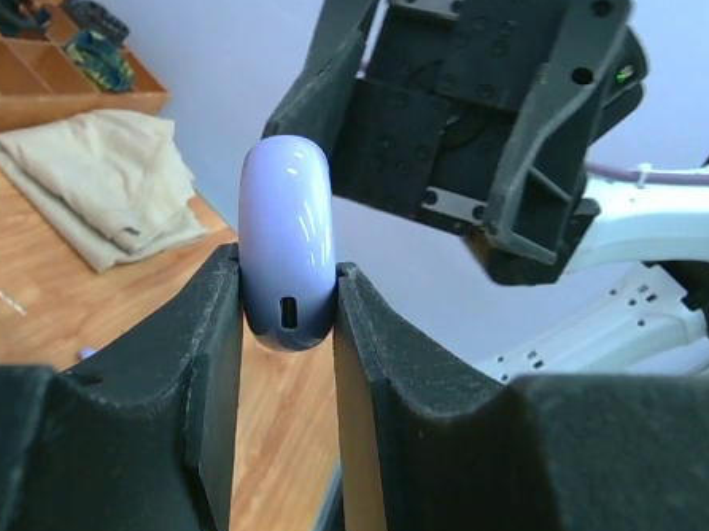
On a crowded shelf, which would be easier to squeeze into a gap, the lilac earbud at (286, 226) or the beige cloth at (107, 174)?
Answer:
the lilac earbud
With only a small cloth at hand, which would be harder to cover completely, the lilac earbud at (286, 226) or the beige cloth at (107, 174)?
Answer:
the beige cloth
